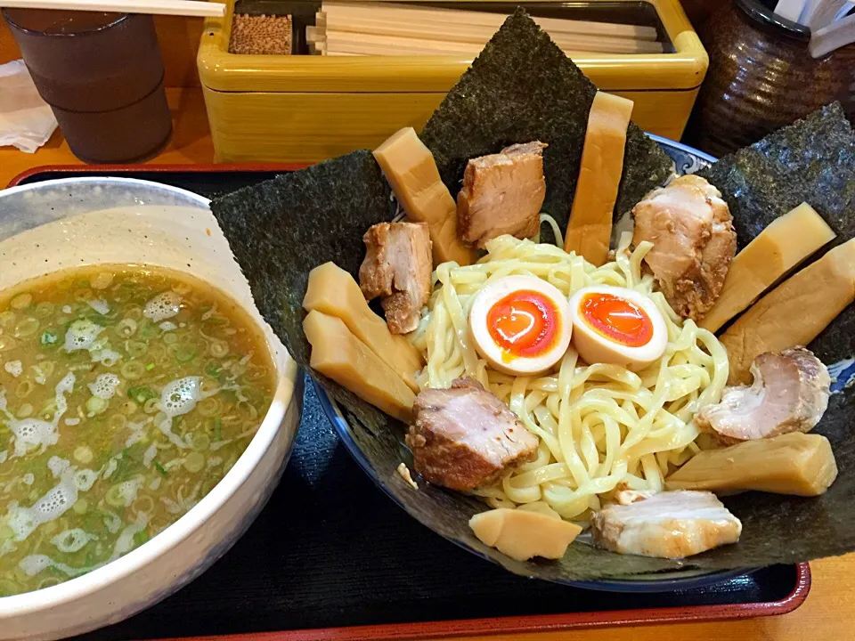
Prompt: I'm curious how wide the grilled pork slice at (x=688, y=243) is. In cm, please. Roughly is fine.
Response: Approx. 5cm.

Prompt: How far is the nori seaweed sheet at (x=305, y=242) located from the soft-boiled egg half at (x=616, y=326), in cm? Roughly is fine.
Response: Approx. 15cm.

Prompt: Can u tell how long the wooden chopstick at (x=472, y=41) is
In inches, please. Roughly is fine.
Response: Approx. 8in.

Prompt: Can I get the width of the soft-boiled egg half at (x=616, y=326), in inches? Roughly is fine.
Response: Approx. 2in.

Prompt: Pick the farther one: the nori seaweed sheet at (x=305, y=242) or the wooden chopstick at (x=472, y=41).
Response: The wooden chopstick.

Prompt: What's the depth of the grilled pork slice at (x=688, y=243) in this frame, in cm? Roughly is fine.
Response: Approx. 43cm.

